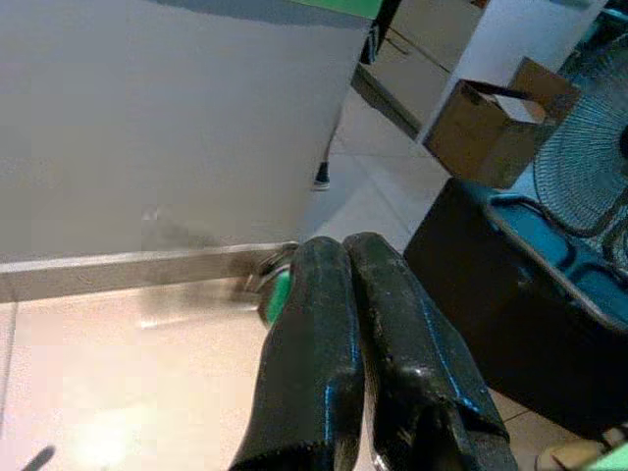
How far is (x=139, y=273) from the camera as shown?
0.86 meters

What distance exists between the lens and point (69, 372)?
2.396 ft

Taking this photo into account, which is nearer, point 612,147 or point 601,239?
point 612,147

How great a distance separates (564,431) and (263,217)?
0.85 m

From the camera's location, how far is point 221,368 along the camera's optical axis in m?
0.81

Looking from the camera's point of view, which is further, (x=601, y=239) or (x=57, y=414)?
(x=601, y=239)

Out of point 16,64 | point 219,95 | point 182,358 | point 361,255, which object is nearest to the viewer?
point 361,255

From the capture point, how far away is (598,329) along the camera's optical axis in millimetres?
754

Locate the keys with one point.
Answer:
(275, 289)

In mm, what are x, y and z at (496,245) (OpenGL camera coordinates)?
(388, -33, -856)

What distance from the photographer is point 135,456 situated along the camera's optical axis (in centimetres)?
67.1

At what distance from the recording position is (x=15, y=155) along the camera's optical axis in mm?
616

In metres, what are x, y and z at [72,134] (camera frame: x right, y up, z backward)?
(-0.378, 0.148, -0.623)

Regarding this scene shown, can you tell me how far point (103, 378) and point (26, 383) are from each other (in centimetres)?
12.0

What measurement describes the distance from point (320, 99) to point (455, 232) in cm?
47.7

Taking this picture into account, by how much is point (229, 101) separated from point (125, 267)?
420 mm

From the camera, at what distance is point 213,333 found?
0.85 metres

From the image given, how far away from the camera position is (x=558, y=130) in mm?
827
